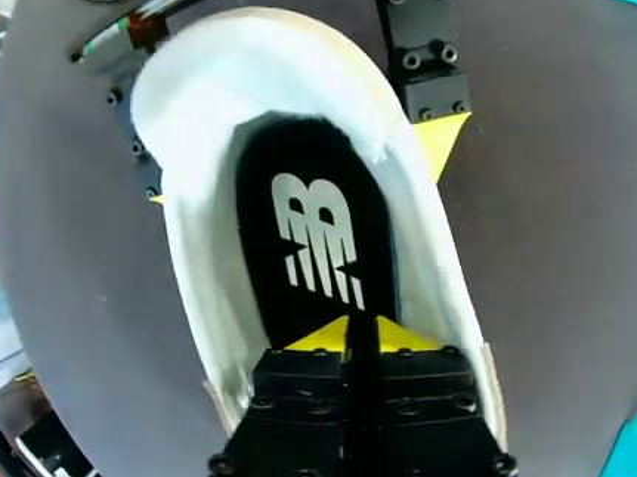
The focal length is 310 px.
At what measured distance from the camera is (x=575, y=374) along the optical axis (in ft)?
0.507

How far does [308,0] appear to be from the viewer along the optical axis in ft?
0.457

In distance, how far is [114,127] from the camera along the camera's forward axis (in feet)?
0.548

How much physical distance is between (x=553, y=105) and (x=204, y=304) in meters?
0.198

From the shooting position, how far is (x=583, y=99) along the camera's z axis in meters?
0.125

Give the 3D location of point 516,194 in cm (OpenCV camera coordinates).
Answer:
(10.6, -2.2, 14.2)

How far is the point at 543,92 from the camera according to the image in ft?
0.425

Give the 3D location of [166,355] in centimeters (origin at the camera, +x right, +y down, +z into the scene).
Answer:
(-10.7, 8.2, 18.8)

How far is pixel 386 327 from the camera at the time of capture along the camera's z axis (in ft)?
0.326

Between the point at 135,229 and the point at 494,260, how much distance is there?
215 mm

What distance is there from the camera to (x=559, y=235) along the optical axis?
5.60 inches

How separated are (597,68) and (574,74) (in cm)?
2.7

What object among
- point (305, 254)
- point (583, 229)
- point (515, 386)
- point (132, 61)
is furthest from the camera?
point (515, 386)

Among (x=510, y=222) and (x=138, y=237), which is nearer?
(x=510, y=222)

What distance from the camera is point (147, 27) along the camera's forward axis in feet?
0.242

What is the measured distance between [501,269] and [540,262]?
1.05 inches

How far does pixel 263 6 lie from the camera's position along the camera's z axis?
143 mm

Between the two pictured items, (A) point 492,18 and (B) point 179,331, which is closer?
(A) point 492,18

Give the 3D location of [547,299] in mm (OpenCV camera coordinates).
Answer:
(136, 41, 149)

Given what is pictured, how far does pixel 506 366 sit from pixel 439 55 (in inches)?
7.16

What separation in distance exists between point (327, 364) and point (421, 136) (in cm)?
7.3

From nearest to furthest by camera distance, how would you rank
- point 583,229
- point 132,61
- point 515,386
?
point 132,61 → point 583,229 → point 515,386

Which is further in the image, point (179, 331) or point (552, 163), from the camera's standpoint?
point (179, 331)
